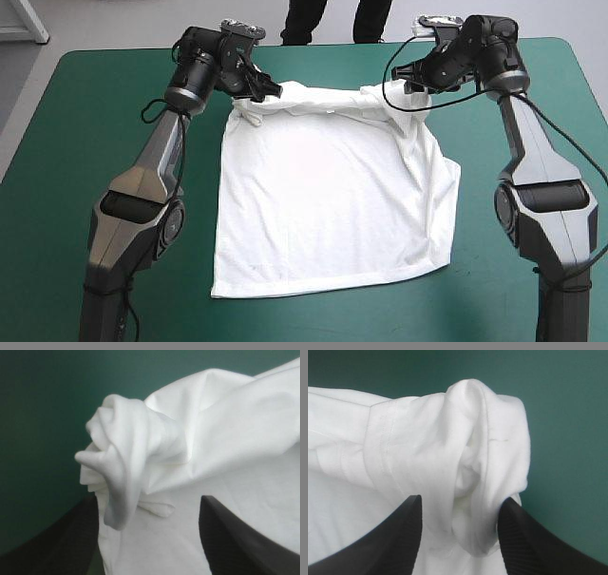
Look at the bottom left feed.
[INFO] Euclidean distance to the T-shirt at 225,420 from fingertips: 4.7 in
